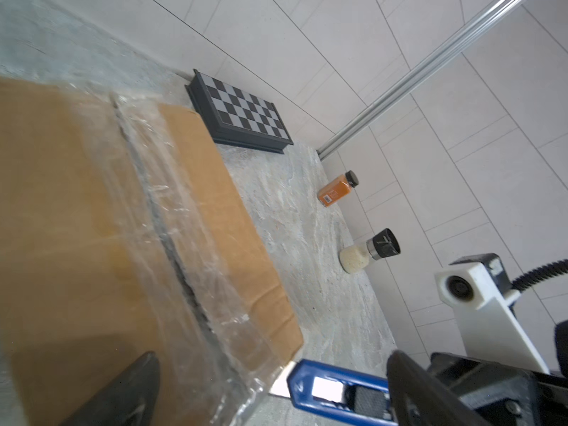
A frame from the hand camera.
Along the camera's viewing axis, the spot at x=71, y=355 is 3.1 in out.
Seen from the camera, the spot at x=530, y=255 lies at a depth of 21.5 in.
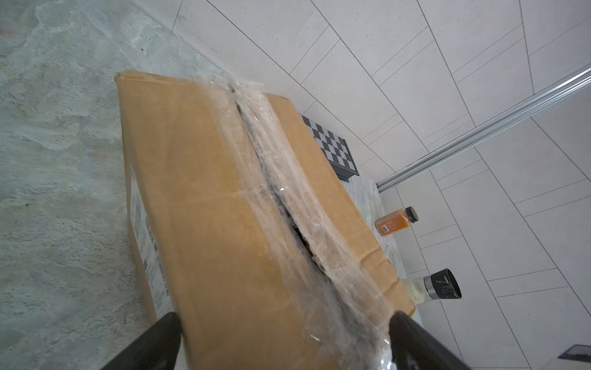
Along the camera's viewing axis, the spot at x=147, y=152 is 4.4 in out.
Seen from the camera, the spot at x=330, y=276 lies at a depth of 5.2 in.
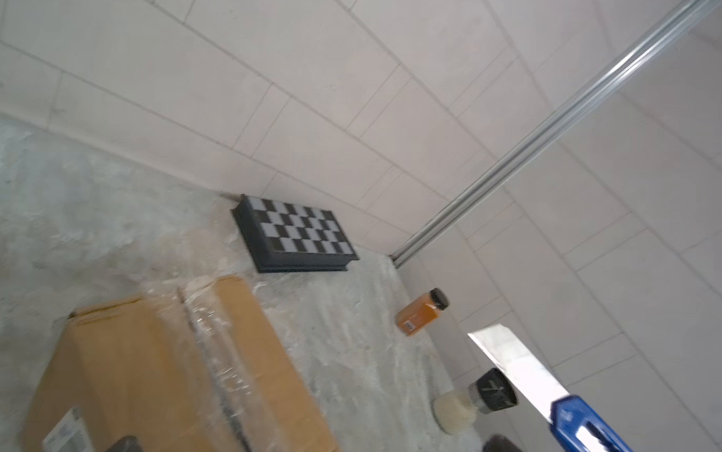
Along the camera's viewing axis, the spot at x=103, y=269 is 13.7 in out.
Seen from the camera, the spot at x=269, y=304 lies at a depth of 19.9 in.
